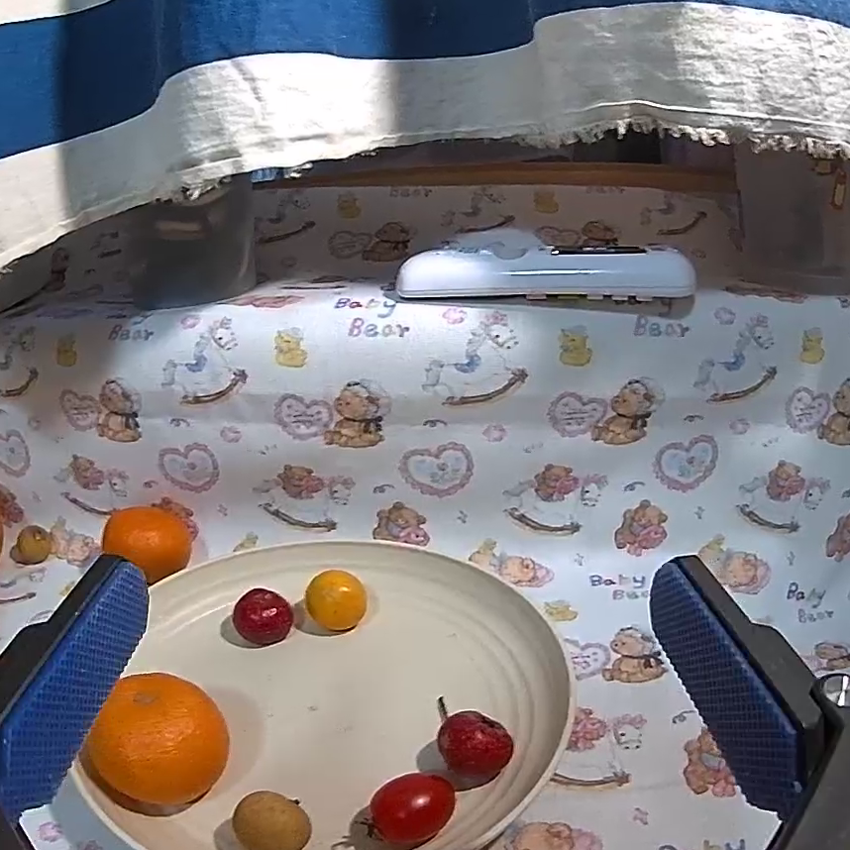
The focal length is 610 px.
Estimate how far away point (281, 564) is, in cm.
29.2
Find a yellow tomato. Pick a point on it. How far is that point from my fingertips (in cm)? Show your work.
Where the fingertips would meet: at (405, 550), depth ~ 12.9 cm
Yellow tomato: at (337, 597), depth ~ 25.8 cm
Ahead = object depth - fingertip depth = 25.8 - 12.9 = 12.9 cm
Right of the fingertips ~ -2.9 cm
Down from the fingertips ~ 5.9 cm
Straight-line distance = sqrt(ahead**2 + right**2 + down**2) = sqrt(12.9**2 + (-2.9)**2 + 5.9**2) = 14.5 cm
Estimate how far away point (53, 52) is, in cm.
21.8
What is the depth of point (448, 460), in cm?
30.0
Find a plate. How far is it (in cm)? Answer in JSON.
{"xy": [326, 718], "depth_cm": 20.8}
